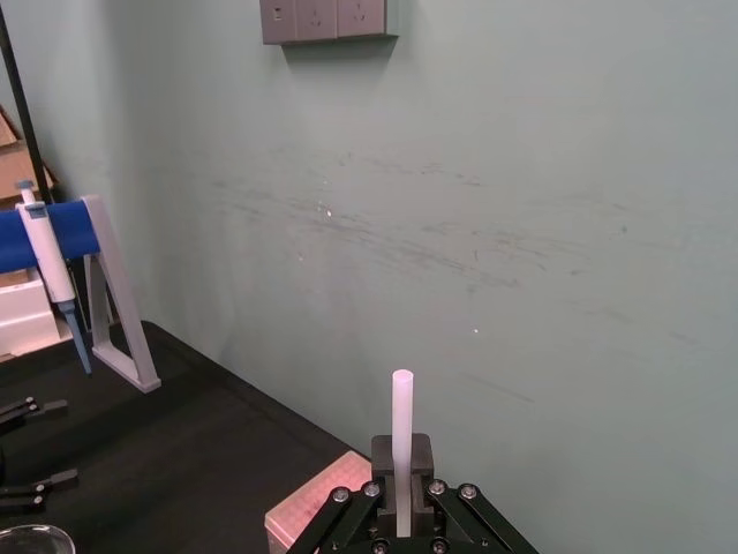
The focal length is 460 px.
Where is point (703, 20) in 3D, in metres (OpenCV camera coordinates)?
(0.333, -0.266, 0.455)

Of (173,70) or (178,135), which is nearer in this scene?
(173,70)

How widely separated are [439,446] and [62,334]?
1.43 m

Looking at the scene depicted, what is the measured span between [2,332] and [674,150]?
1.89m

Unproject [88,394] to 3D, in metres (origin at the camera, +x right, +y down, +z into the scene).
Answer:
(-0.415, 0.160, 0.654)

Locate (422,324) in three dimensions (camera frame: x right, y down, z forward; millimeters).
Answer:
(86, 71, 800)

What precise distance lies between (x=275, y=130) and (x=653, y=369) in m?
0.75

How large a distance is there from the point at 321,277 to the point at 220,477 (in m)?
0.48

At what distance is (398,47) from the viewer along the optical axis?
0.67 meters

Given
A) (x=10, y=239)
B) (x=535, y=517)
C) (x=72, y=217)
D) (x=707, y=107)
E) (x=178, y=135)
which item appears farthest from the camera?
(x=178, y=135)

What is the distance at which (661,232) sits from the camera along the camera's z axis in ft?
1.74

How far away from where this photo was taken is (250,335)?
3.836ft

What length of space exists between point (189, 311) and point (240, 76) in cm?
72.2

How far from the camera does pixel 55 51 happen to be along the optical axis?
4.567 feet

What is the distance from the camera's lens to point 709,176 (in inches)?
19.13

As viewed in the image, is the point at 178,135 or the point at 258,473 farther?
the point at 178,135

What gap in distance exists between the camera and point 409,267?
2.558 ft

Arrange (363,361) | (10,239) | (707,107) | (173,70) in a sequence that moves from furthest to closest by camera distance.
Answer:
1. (173,70)
2. (363,361)
3. (10,239)
4. (707,107)

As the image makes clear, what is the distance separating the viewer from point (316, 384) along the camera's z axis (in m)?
1.05

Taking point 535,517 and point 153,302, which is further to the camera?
point 153,302

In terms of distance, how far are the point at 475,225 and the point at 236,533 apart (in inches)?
19.68

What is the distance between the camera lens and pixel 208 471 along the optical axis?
52.9cm

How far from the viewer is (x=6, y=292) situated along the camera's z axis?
1495 millimetres
